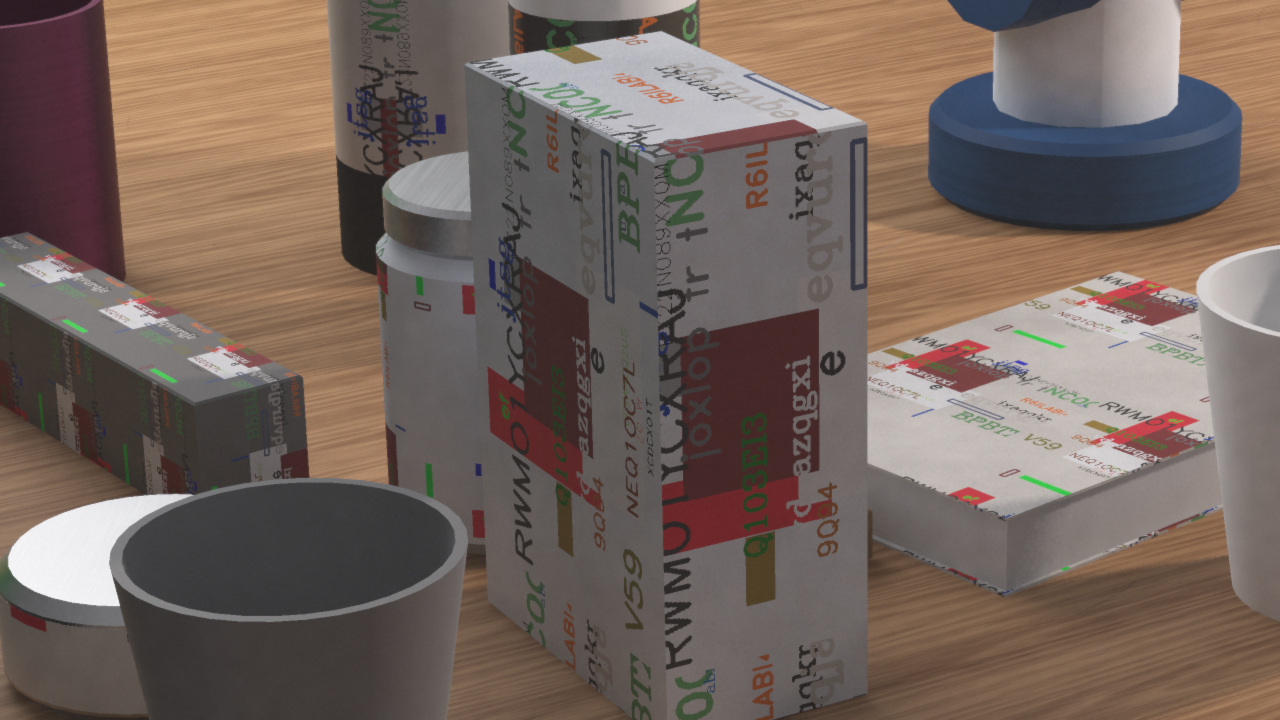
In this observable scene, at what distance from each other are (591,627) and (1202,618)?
0.178 metres

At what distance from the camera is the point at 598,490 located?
2.860 ft

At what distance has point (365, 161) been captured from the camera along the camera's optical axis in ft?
3.997

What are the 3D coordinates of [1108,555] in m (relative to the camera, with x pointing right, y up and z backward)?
(0.139, -0.058, -0.975)

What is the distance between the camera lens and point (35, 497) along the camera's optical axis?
3.402 ft

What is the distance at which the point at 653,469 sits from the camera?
84.0cm

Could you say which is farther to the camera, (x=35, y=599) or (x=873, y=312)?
(x=873, y=312)

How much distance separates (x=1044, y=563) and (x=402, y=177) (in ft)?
0.728

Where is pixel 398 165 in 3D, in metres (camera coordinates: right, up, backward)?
(-0.089, 0.072, -1.210)

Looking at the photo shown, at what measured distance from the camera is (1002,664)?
0.907m

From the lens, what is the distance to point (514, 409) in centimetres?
91.1

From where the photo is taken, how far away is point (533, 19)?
44.04 inches

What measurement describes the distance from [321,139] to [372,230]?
18.6 cm

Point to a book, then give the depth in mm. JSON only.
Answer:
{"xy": [1043, 434], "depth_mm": 1000}

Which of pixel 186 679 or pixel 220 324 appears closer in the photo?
pixel 186 679

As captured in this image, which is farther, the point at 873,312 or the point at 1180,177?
the point at 1180,177

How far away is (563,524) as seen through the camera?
2.939 ft
